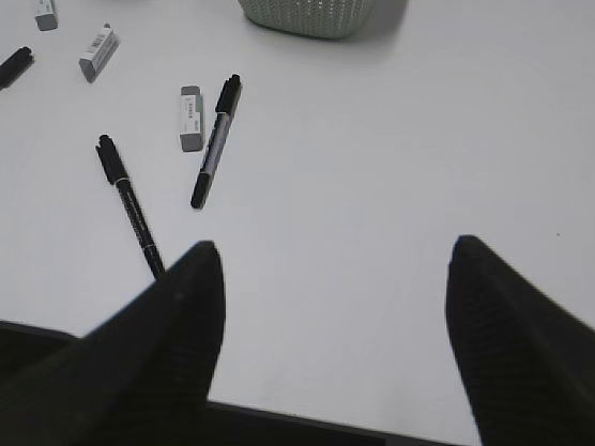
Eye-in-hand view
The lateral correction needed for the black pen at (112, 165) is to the left.
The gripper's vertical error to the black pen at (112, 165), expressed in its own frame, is 9 cm down.
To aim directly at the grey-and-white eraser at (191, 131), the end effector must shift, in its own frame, down.
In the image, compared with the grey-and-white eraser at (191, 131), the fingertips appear lower.
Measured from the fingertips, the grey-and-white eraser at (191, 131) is 33 cm away.
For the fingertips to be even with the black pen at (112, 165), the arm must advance 27 cm.
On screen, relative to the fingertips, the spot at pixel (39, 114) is higher.
